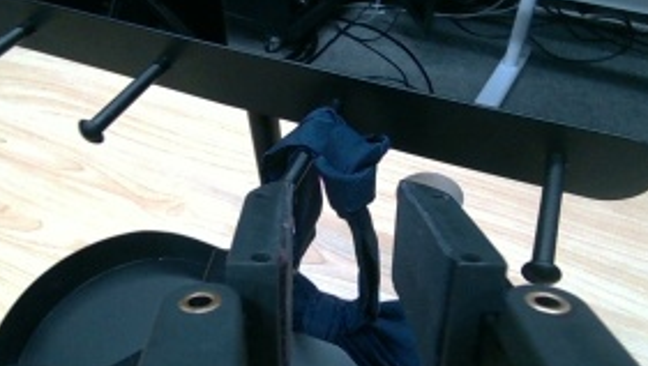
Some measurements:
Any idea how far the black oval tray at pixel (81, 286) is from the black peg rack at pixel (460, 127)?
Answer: About 0.284 m
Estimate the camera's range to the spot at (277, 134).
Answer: About 0.193 m
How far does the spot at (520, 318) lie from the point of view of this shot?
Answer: About 0.068 m
